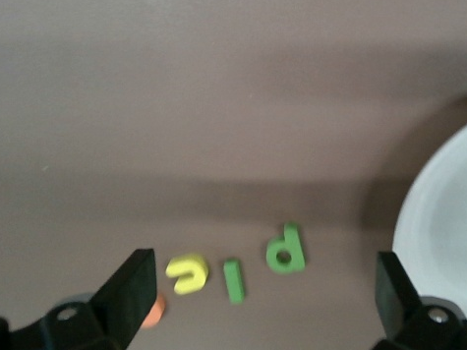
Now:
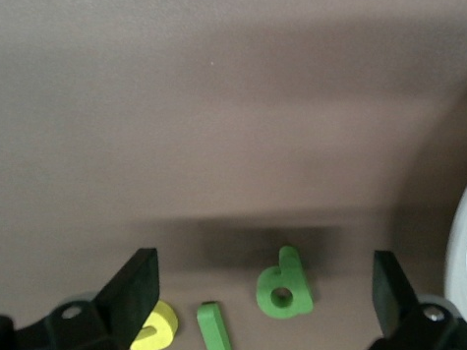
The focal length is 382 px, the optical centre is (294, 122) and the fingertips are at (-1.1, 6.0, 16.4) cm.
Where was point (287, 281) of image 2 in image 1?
[288, 246]
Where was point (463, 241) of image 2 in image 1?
[409, 222]
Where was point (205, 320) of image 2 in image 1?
[229, 271]
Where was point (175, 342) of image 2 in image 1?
[206, 286]
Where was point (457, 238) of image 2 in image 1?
[404, 220]
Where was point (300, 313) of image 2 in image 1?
[296, 270]
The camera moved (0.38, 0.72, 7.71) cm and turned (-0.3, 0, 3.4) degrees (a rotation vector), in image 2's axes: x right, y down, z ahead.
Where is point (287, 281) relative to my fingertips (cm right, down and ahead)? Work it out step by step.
Match in image 1: (288, 246)
Lens distortion: small
Corrected for the turn = (288, 246) rotated by (0.3, 0, -3.4) degrees = (295, 244)
Parallax in y = 244 − 281 = -37 px
Pixels from centre = 244 − 122 = 122 px
Depth = (focal length × move down − pixels from centre × move ahead) / parallax = (382 × 0.72 − 122 × 7.71) / (-37) = (275.04 − 940.62) / (-37) = -665.58 / (-37) = 18.0 cm
Right of the camera = (x − centre x) × depth / focal length = (287 − 294) × 18.0 / 382 = -0.3 cm
Down from the camera = (y − centre y) × depth / focal length = (281 − 122) × 18.0 / 382 = 7.5 cm
From the fingertips = (right, down, depth) − fingertips = (-0.3, 7.5, 18.0) − (-1.1, 6.0, 16.4) = (0.8, 1.5, 1.6) cm
Between the fingers? maybe
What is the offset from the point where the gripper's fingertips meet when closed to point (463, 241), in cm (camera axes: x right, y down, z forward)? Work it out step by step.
Match in image 1: (409, 222)
Lens distortion: small
Corrected for the turn = (409, 222) rotated by (0.3, 0, -3.4) degrees = (415, 213)
Parallax in x = 415 − 463 = -48 px
Pixels from centre = 415 − 294 = 121 px
Depth = (focal length × move right − pixels from centre × move ahead) / parallax = (382 × 0.38 − 121 × 7.71) / (-48) = (145.16 − 932.91) / (-48) = -787.75 / (-48) = 16.4 cm
Right of the camera = (x − centre x) × depth / focal length = (463 − 294) × 16.4 / 382 = 7.3 cm
Down from the camera = (y − centre y) × depth / focal length = (241 − 122) × 16.4 / 382 = 5.1 cm
From the fingertips = (right, down, depth) − fingertips = (7.3, 5.1, 16.4) − (-1.1, 6.0, 16.4) = (8.4, -0.9, 0.0) cm
Between the fingers? no
